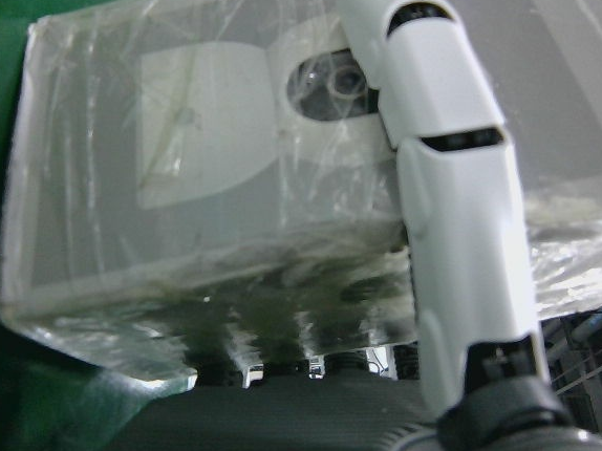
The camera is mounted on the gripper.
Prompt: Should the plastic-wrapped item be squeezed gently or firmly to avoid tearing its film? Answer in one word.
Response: Gently

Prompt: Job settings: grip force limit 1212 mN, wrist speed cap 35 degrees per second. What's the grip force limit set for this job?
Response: 1212 mN

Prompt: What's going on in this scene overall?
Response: A robotic hand with white, jointed finger segments is up close to a box-shaped package wrapped in shiny clear plastic. The package has a pale, greyish face with a lighter patch and a dark rounded shape on it. A green surface shows at the left edge, and dark parts of the hand fill the bottom.

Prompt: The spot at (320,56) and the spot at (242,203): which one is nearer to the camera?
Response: the spot at (242,203)

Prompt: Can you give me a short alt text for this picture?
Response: A white robotic finger reaches across a box-shaped package wrapped in clear, crinkled plastic.

